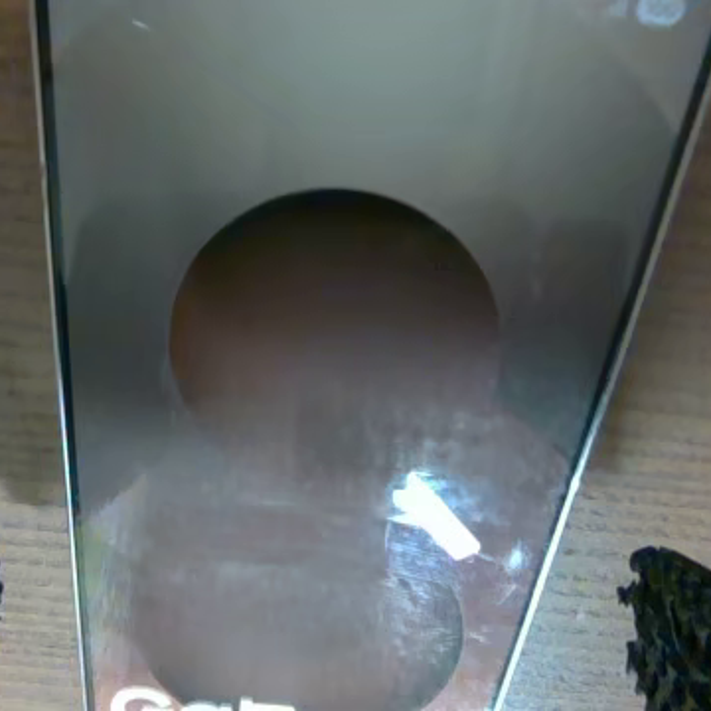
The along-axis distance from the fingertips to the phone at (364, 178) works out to 0.016 m.
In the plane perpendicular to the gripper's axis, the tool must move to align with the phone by 0.006 m right and 0.056 m up.
